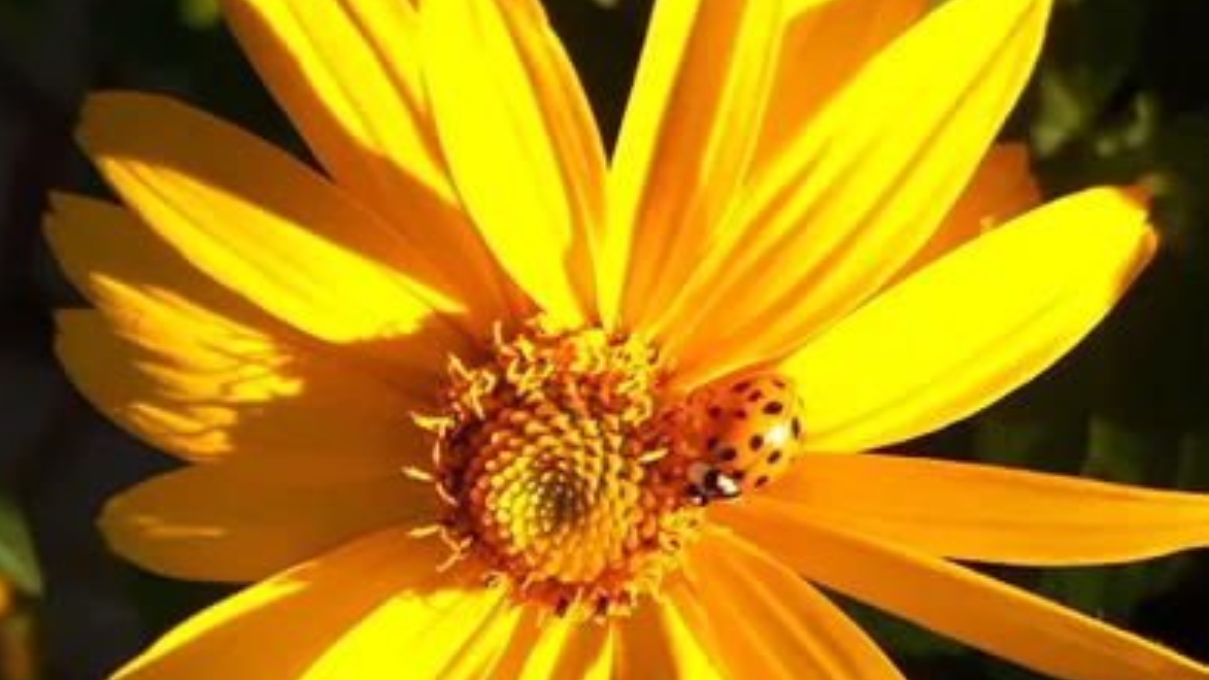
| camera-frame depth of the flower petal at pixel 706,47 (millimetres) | 142 |
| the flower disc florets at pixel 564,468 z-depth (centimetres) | 16.0 |
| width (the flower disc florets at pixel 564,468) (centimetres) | 1.5 |
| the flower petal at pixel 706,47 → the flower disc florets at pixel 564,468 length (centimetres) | 2.6 |
